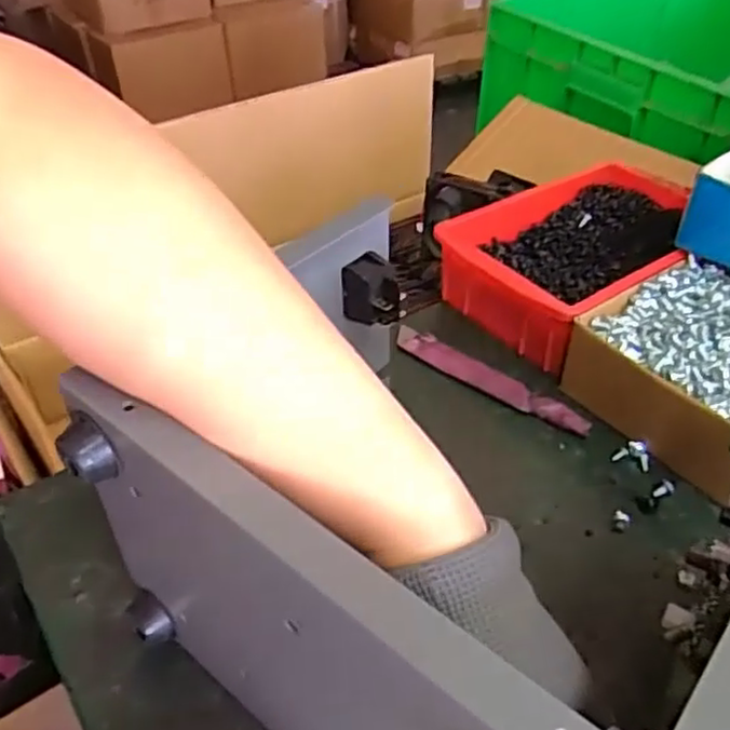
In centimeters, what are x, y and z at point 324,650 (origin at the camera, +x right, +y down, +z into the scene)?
(-1.2, 8.3, 21.4)

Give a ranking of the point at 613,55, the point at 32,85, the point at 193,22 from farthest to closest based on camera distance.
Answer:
the point at 193,22, the point at 613,55, the point at 32,85

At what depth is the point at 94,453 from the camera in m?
0.253

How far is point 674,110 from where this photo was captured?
34.68 inches

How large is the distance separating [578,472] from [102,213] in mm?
305

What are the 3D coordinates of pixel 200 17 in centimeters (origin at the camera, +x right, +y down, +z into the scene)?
(-50.6, -106.6, 225.2)

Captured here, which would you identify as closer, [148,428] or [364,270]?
[148,428]

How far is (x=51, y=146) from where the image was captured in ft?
0.706

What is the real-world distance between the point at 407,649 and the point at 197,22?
7.902 feet

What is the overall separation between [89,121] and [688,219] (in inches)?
14.92

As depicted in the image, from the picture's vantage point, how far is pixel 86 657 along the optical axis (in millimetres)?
338

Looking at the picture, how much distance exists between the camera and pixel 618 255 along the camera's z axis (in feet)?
1.812

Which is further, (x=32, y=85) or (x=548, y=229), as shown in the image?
(x=548, y=229)

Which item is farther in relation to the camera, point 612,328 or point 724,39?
point 724,39

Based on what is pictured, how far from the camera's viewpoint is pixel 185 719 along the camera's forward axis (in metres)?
0.314

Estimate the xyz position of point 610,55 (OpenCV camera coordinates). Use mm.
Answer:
(305, -384, 911)

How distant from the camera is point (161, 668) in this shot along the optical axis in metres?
0.331

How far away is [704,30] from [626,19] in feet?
0.503

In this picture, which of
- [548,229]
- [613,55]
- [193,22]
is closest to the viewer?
[548,229]

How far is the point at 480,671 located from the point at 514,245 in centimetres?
42.4

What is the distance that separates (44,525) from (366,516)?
0.248m

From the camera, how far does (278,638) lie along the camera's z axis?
0.238m

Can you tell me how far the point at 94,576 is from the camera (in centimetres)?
37.3
